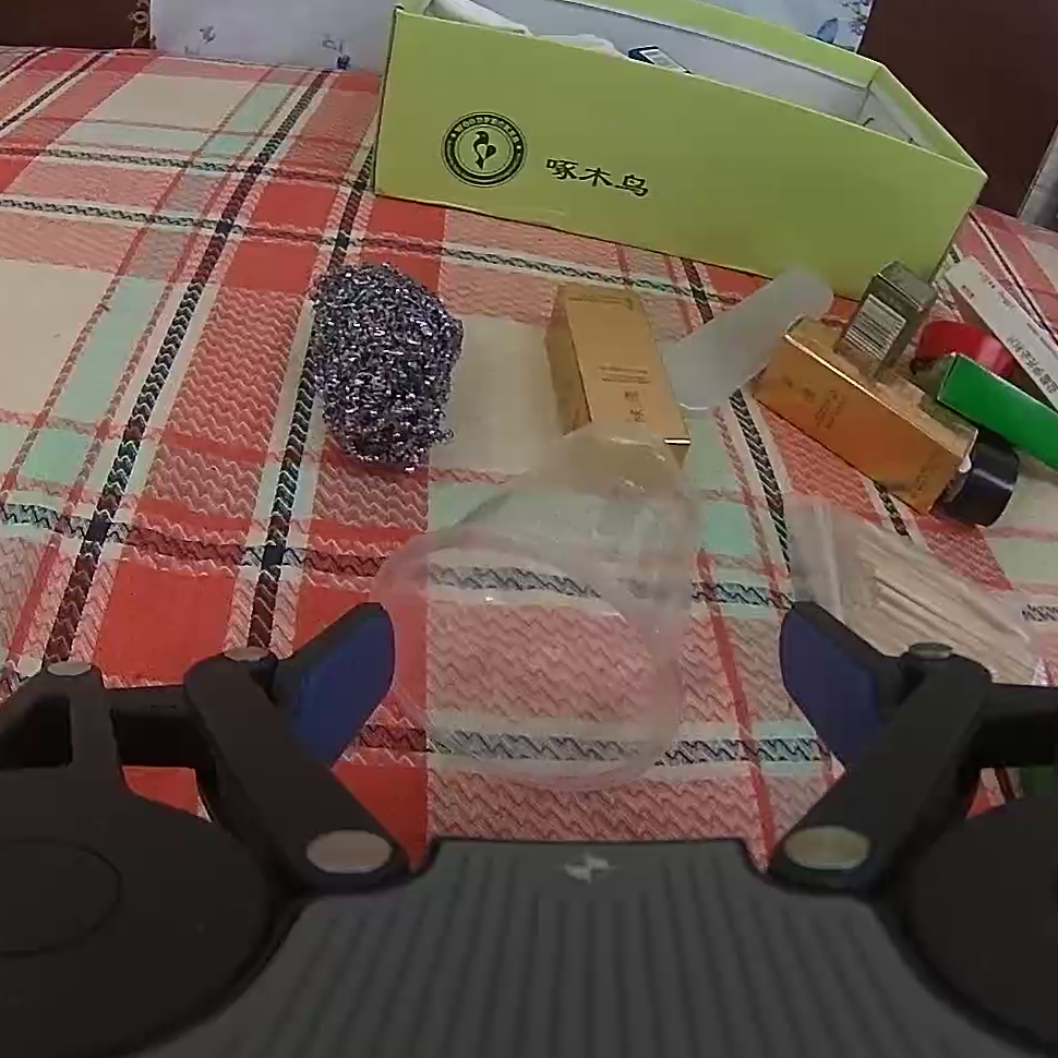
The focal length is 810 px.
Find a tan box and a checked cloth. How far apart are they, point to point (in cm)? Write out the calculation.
Tan box: pixel (910, 444), depth ≈ 27.3 cm
Checked cloth: pixel (19, 395), depth ≈ 20.8 cm
Gap across the image ≈ 29.3 cm
Depth gap = 27.3 - 20.8 = 6.5 cm
Distance = sqrt(gap across the image^2 + depth gap^2) = sqrt(29.3^2 + 6.5^2) = 30.0 cm
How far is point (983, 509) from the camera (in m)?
0.269
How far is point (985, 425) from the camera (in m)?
0.279
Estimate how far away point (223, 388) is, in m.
0.237
